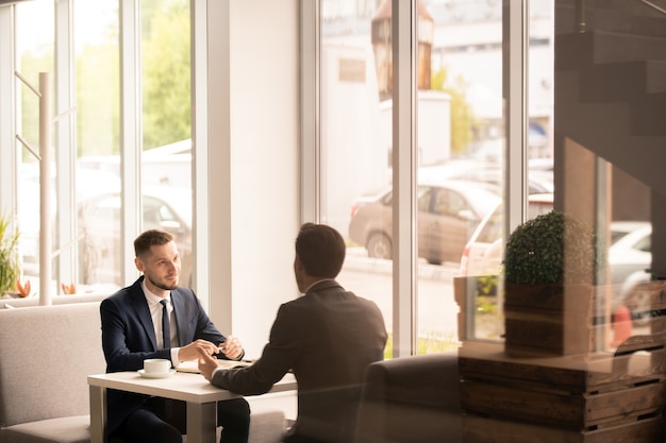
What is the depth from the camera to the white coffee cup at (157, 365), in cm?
375.4
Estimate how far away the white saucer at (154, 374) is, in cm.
374.4
